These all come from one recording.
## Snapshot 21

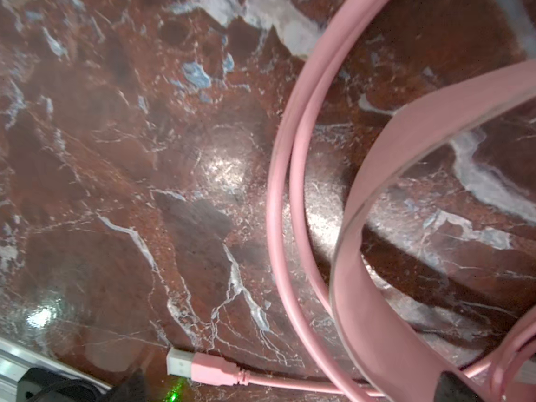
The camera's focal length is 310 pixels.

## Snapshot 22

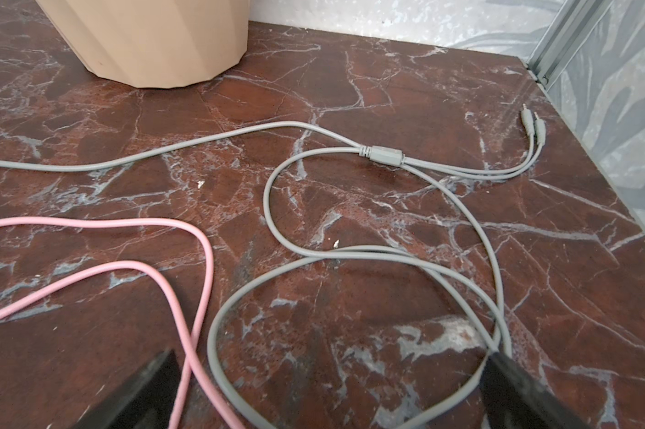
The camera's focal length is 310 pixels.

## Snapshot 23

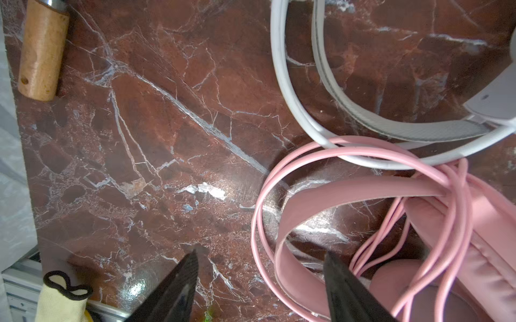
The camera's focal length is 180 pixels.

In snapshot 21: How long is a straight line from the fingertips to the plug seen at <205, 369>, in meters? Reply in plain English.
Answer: About 0.104 meters.
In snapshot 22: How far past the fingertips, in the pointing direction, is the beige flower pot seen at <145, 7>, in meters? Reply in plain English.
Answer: 0.179 meters ahead.
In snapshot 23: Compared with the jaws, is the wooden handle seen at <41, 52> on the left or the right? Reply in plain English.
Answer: Hmm, left.
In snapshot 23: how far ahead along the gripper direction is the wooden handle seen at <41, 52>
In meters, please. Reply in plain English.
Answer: Around 0.116 meters forward.
